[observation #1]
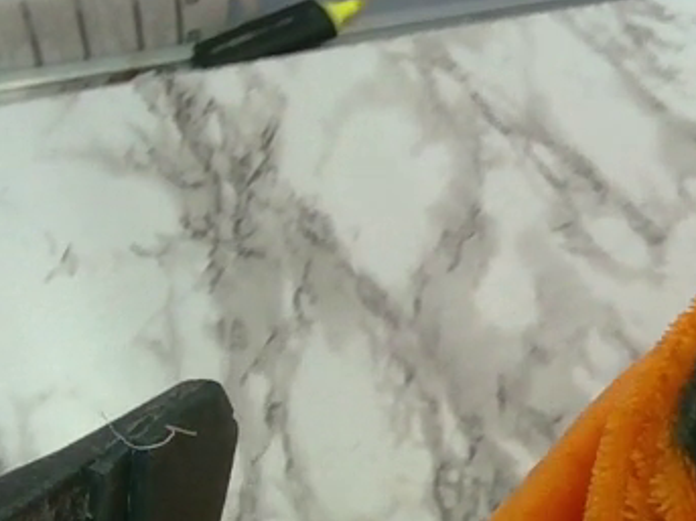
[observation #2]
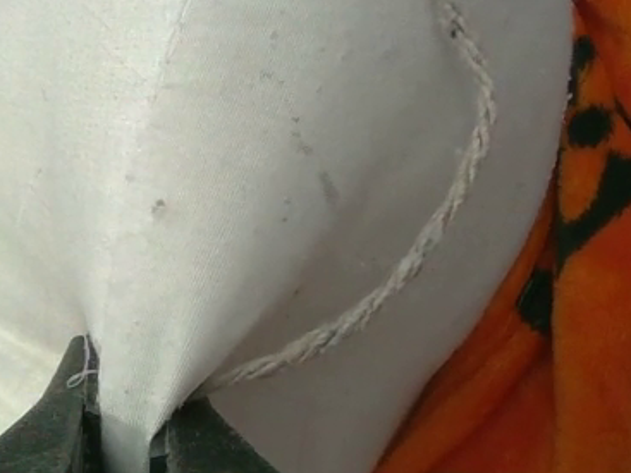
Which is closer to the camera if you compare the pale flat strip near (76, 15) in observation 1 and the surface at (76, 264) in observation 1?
Looks like the surface at (76, 264) in observation 1.

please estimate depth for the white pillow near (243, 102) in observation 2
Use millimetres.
Somewhere near 111 millimeters.

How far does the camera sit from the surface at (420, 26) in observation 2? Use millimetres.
Its depth is about 121 millimeters.

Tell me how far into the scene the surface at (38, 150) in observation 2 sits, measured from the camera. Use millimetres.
Estimated at 126 millimeters.

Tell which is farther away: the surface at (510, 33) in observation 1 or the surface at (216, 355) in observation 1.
The surface at (510, 33) in observation 1 sits farther back.

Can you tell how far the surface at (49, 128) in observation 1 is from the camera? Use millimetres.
Around 408 millimeters.

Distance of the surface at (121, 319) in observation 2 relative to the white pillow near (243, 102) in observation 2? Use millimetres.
Straight line: 37 millimeters.

